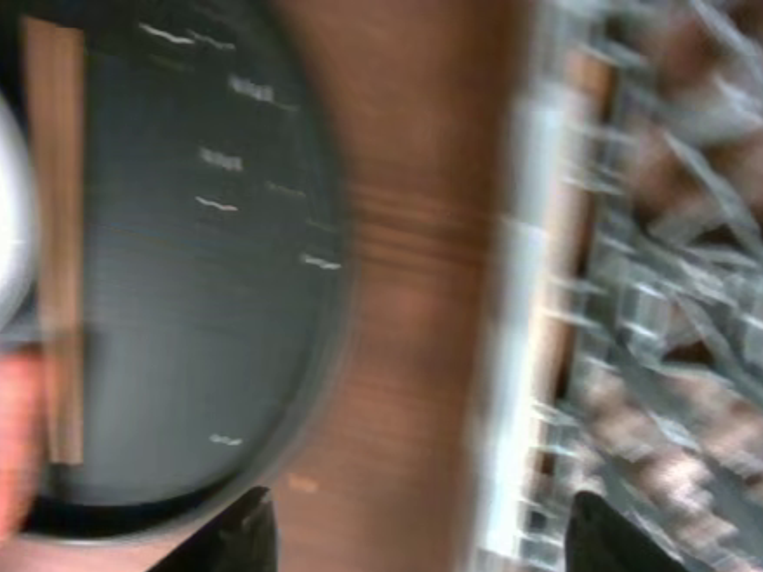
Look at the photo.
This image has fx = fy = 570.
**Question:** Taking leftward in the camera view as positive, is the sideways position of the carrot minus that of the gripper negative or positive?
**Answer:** positive

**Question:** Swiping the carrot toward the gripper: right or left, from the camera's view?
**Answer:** right

